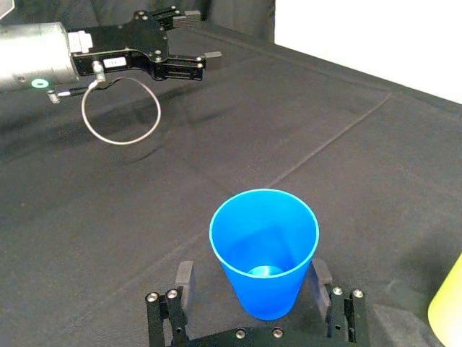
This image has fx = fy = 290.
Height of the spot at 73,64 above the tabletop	11.8 cm.
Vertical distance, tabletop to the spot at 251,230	4.8 cm.
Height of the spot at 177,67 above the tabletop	10.1 cm.
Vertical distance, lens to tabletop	22.1 cm.
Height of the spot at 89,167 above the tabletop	0.0 cm.
